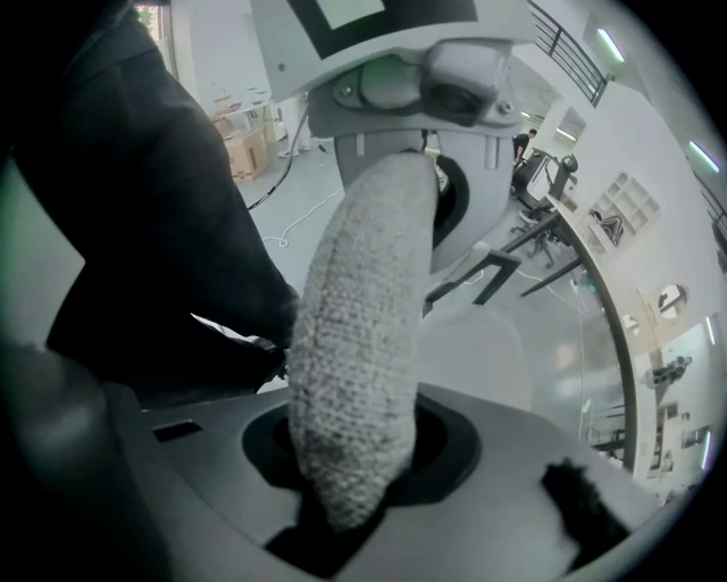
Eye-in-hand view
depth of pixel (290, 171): 1.76m
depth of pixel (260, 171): 1.69m
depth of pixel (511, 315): 1.12m
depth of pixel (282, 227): 1.21m
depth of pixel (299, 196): 1.46m
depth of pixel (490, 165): 0.05m
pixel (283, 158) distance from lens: 1.96m
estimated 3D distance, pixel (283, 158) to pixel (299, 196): 1.27m
